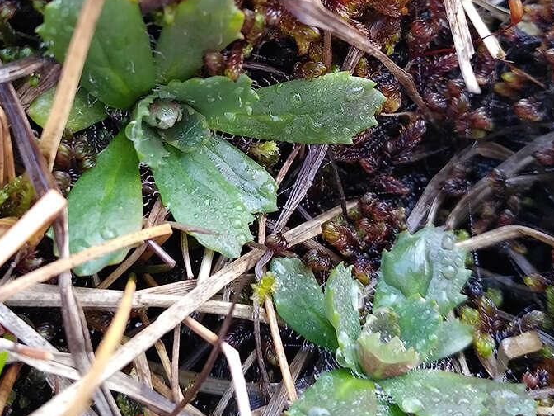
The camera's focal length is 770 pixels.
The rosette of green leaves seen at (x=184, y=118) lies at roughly 3.2 in from the camera.
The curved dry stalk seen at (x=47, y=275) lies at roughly 2.7 in from the camera.
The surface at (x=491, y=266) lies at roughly 3.6 in from the camera.
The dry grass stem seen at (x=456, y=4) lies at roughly 3.5 in from the camera.
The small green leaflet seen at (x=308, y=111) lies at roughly 3.2 in from the camera.
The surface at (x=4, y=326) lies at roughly 2.9 in from the camera.
